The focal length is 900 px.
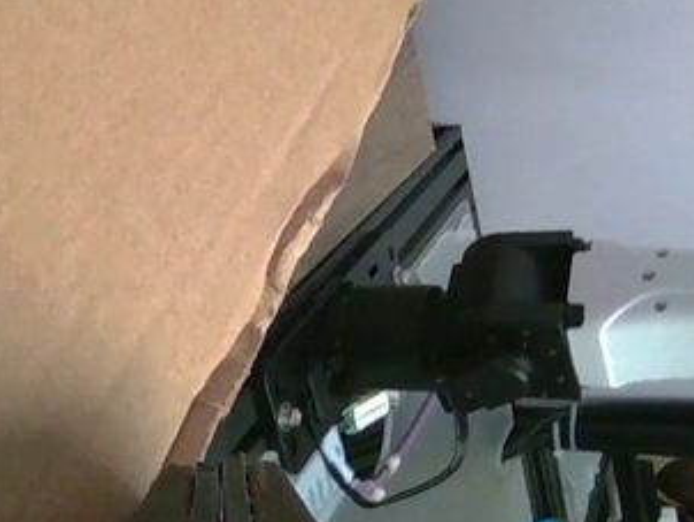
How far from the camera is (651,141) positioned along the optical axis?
769 mm

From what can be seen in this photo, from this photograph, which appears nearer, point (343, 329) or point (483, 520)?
point (343, 329)

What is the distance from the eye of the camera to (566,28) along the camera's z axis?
750 mm

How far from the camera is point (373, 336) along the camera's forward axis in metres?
0.533

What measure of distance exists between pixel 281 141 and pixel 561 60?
0.664 meters

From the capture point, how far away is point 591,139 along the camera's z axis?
78.4 centimetres

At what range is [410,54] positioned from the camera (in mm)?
732

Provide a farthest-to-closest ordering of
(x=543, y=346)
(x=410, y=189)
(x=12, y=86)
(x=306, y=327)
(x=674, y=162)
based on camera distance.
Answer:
(x=674, y=162), (x=410, y=189), (x=306, y=327), (x=543, y=346), (x=12, y=86)

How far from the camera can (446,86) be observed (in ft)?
2.646

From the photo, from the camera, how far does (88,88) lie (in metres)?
0.110

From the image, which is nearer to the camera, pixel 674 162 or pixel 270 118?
pixel 270 118

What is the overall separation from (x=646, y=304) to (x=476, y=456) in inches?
15.11

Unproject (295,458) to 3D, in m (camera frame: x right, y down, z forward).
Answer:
(-0.030, 0.108, 0.505)

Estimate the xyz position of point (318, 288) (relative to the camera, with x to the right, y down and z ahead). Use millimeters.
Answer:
(-19, 16, 557)

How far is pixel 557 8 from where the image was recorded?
0.745m

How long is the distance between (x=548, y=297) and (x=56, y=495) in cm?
40.5

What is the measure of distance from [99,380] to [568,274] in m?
0.405

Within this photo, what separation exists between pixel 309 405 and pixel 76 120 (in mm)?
421

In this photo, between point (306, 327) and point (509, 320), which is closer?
point (509, 320)

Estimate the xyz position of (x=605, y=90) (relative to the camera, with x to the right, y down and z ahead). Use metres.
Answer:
(0.209, -0.140, 0.762)

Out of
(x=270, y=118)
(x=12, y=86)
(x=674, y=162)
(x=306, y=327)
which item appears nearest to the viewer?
(x=12, y=86)

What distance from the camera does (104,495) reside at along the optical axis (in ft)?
0.325

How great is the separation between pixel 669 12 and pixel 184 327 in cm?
69.1
